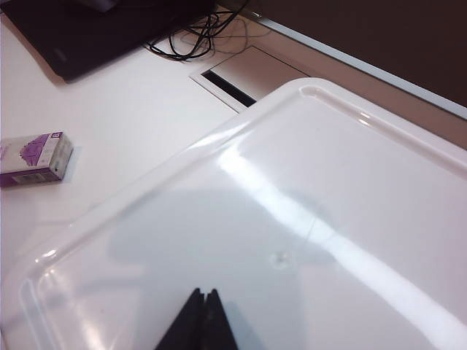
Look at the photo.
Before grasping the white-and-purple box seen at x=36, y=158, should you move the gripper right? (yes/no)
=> No.
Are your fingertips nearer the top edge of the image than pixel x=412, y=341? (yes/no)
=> Yes.
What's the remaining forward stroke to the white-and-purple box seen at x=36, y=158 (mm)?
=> 239mm.
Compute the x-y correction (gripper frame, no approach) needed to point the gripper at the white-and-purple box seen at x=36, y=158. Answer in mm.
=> Left 206mm and down 87mm.
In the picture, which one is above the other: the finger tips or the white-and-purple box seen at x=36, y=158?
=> The white-and-purple box seen at x=36, y=158.
